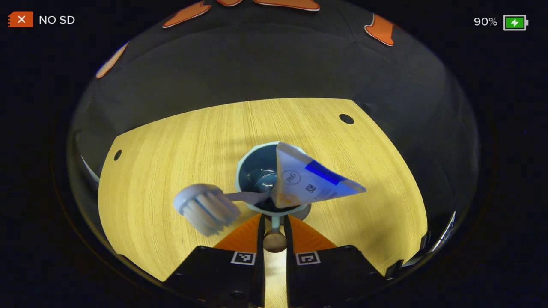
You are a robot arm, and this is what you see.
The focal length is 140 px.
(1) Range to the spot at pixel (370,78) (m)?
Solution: ~0.25 meters
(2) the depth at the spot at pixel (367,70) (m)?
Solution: ~0.24 meters
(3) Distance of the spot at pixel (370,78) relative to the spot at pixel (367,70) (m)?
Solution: ~0.03 meters
